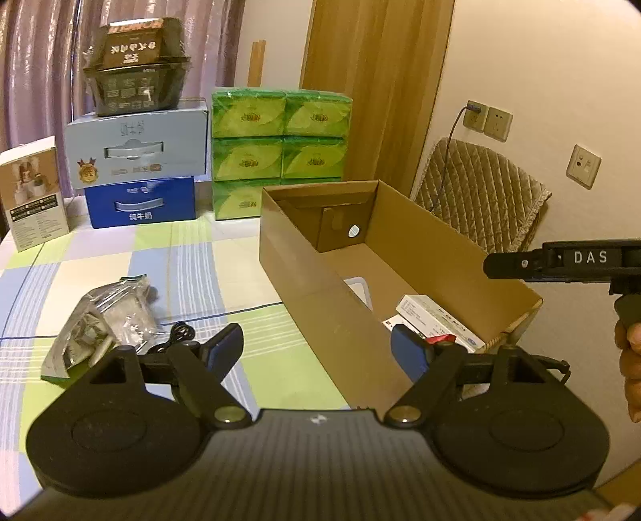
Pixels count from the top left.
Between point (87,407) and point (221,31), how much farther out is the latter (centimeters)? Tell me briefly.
Relative to the camera, point (221,31) is deeper than point (87,407) by 101.5cm.
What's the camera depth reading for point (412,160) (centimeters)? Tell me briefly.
The z-distance from the camera to point (412,160) is 99.4cm.
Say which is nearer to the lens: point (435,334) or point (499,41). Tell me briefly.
Comparing how far point (435,334) and point (499,41) are from the camera, the nearer is point (435,334).
